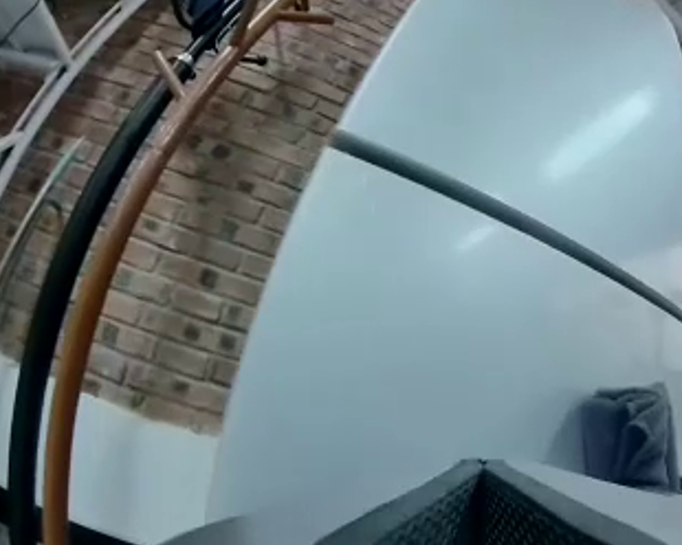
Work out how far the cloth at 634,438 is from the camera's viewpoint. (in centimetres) about 13.4 centimetres
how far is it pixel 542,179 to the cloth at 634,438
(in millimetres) about 193 millimetres
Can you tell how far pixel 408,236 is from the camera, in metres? about 0.182 metres
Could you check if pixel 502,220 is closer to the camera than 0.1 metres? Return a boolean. false
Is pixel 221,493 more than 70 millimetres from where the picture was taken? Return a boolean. true
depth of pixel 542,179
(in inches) about 8.2 inches
